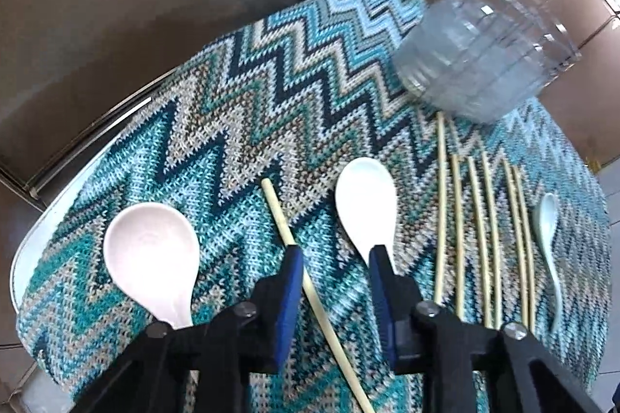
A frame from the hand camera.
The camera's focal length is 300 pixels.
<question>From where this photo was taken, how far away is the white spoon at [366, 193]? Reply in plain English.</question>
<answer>18.7 cm.</answer>
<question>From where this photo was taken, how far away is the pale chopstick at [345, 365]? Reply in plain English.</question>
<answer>14.5 cm.</answer>
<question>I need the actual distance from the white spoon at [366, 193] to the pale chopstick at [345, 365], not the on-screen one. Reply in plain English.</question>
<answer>It's about 10.7 cm.</answer>
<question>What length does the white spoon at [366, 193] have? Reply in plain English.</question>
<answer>Roughly 6.7 cm at its longest.</answer>
